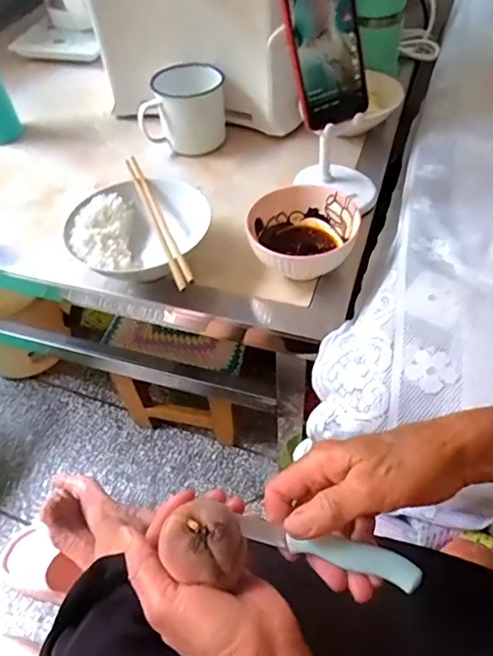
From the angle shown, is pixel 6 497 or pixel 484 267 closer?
pixel 484 267

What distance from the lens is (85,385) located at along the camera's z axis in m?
1.093

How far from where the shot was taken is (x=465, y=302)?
46.8 centimetres

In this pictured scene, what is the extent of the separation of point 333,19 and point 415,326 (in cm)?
31.2

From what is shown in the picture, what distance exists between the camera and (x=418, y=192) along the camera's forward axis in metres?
0.602

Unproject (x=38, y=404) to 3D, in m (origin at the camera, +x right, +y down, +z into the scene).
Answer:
(-0.444, 0.164, 1.078)

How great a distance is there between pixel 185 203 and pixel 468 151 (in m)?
0.377

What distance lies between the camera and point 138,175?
1.888ft

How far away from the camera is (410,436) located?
306 millimetres

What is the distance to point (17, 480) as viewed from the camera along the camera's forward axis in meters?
0.977

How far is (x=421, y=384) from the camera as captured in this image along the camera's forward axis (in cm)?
42.4

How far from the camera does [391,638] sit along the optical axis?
0.401 meters

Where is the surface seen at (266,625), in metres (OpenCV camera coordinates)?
(0.011, 0.171, 0.289)

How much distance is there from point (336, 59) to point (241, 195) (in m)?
0.203

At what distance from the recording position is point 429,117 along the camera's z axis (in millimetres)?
699

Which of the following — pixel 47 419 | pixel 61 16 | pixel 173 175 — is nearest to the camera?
pixel 173 175

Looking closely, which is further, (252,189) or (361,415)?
(252,189)

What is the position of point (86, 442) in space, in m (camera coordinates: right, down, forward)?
(-0.322, 0.230, 1.013)

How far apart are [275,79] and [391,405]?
43.5 cm

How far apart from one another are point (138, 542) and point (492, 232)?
1.561 ft

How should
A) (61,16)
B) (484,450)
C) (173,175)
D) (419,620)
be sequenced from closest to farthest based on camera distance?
(484,450)
(419,620)
(173,175)
(61,16)

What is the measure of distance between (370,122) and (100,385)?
29.64 inches

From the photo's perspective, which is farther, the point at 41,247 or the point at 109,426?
the point at 109,426
